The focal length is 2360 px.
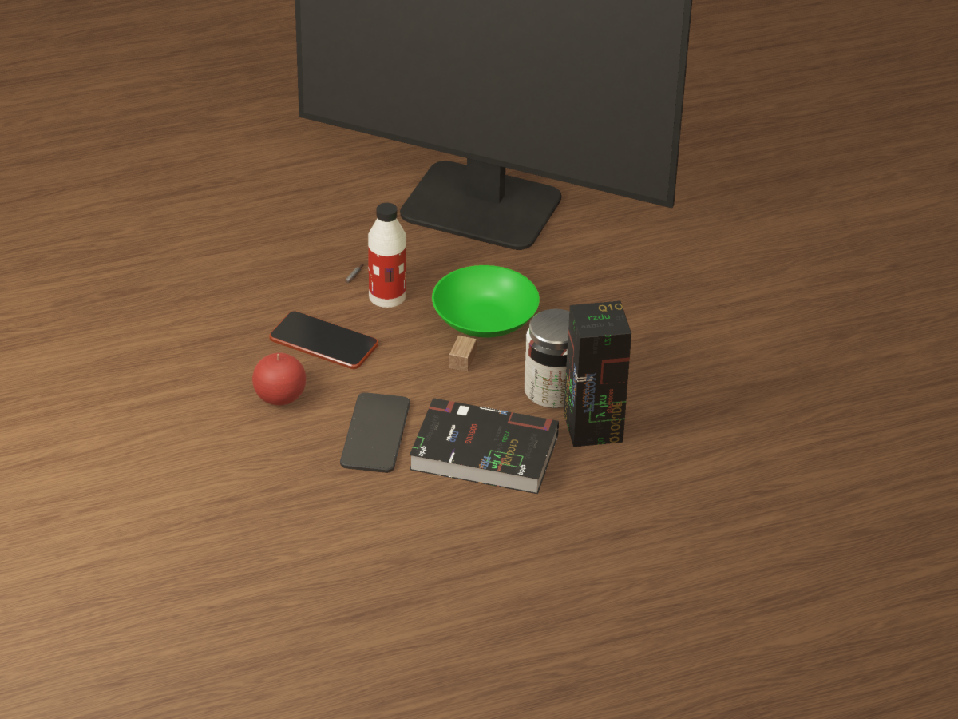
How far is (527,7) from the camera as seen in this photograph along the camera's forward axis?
3.43 meters

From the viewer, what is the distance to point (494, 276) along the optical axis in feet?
11.52

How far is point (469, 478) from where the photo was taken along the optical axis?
320.7 cm

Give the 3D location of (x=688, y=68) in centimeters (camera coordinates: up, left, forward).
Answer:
(49.4, -35.5, 401.1)

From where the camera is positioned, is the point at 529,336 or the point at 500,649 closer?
the point at 500,649

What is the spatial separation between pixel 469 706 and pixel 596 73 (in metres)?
1.03

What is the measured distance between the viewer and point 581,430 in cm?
324.7

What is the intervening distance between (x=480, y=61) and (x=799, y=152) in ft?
2.00

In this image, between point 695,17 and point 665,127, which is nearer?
point 665,127

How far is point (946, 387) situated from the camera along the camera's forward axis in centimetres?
337.9

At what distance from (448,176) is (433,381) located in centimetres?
49.0

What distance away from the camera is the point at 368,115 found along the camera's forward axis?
12.013 feet

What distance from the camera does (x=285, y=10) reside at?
4126mm

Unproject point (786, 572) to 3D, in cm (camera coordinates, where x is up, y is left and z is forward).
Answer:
(-27.8, -40.2, 308.6)

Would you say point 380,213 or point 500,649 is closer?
point 500,649

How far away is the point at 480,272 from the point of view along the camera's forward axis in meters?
3.51

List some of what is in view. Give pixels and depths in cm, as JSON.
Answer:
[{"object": "box", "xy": [597, 373], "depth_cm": 318.5}, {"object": "bottle", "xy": [387, 258], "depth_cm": 343.7}]

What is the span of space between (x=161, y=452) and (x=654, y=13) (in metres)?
0.93
